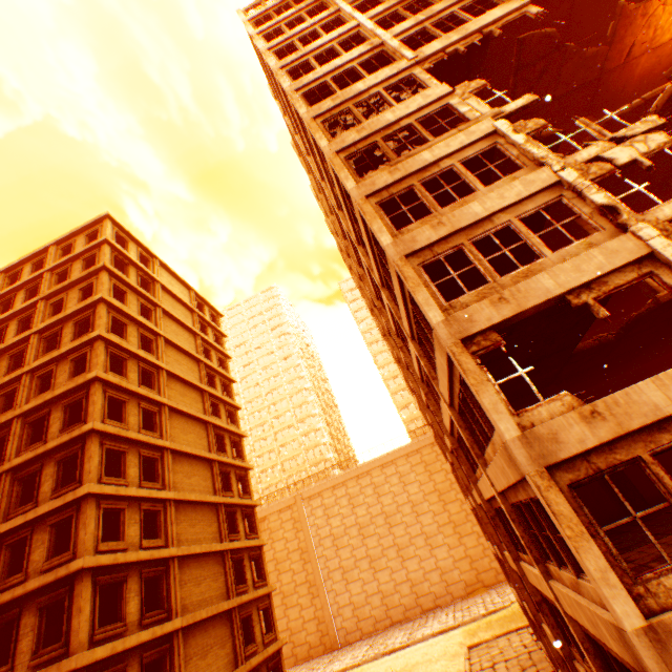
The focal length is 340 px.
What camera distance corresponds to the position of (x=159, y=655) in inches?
584

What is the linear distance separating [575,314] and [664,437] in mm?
4605

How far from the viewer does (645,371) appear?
63.5ft

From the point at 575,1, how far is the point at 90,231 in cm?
3390

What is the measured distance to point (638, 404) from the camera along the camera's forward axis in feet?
20.4

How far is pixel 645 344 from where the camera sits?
15.8 meters

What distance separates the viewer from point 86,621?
12852 millimetres

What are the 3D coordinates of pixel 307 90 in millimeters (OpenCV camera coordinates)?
(-1354, -11493, 15750)

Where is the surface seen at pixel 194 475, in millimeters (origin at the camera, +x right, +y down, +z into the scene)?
(-9503, 9362, 22609)

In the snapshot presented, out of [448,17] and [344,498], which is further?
[344,498]

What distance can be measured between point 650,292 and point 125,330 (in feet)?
94.3

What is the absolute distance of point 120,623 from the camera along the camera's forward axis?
13938mm

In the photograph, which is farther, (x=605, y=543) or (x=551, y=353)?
(x=551, y=353)

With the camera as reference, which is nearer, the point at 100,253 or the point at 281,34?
the point at 281,34

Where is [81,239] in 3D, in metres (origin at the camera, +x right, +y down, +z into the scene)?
(-19.96, -7.53, 26.34)

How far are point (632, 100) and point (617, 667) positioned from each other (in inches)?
1042

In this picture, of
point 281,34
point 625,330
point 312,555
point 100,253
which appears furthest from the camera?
point 312,555

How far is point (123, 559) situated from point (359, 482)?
38.6 meters

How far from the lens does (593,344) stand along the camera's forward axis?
1299 cm

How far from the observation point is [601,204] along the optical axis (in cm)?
828

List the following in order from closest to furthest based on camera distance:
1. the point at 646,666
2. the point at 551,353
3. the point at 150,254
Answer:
the point at 646,666 < the point at 551,353 < the point at 150,254

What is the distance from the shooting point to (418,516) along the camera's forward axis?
45.3 m

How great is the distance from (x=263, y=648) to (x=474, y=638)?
742 inches
